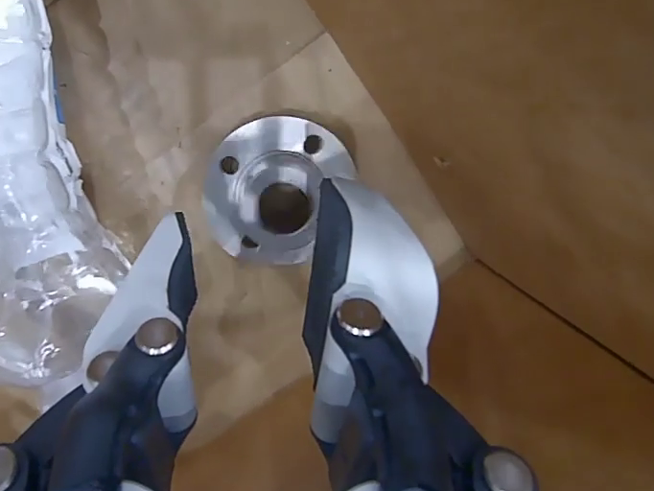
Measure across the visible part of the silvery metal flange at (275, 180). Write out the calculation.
Actual size: about 5.7 cm
Edge pixels: (232, 255), (310, 121)
Size in the image = sqrt((310 - 232)^2 + (255 - 121)^2) = 155 px
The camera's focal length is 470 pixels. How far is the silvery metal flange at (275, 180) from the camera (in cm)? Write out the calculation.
Depth = focal length * actual size / size in the image = 470 * 5.7 / 155 = 17.3 cm
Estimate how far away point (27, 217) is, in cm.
12.1
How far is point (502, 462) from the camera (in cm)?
6.7
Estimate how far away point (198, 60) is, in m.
0.163
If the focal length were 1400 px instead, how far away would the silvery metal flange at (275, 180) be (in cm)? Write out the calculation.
Depth = focal length * actual size / size in the image = 1400 * 5.7 / 155 = 51.5 cm
